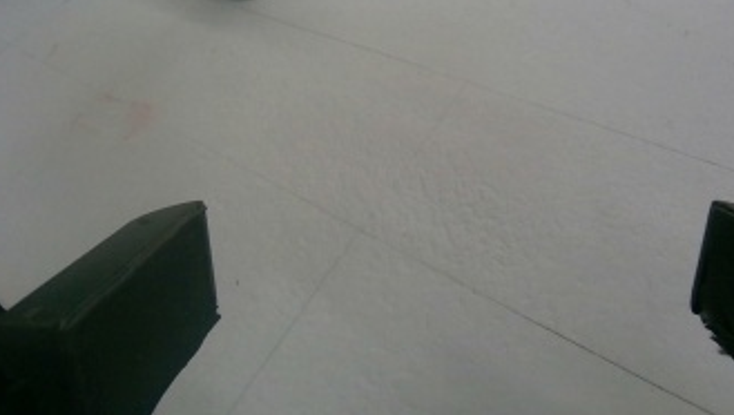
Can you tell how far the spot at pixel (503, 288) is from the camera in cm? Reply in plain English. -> About 18.0 centimeters.
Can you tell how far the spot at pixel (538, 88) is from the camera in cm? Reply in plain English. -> About 22.2 centimeters.
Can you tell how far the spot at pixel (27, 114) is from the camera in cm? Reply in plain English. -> About 30.0 centimeters.
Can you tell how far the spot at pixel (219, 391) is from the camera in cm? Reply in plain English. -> About 18.8 centimeters.
